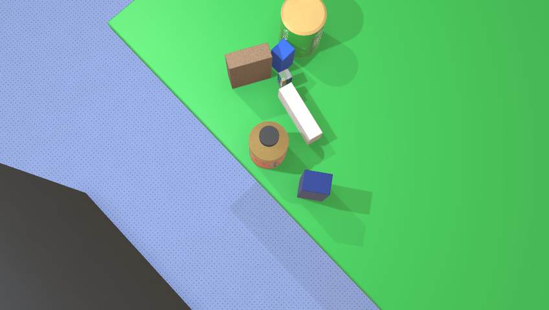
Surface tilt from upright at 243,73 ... 0°
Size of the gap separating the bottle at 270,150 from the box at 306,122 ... 33 millimetres
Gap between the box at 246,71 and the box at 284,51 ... 6 millimetres
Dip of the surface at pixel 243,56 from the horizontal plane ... 0°
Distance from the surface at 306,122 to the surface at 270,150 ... 104 millimetres
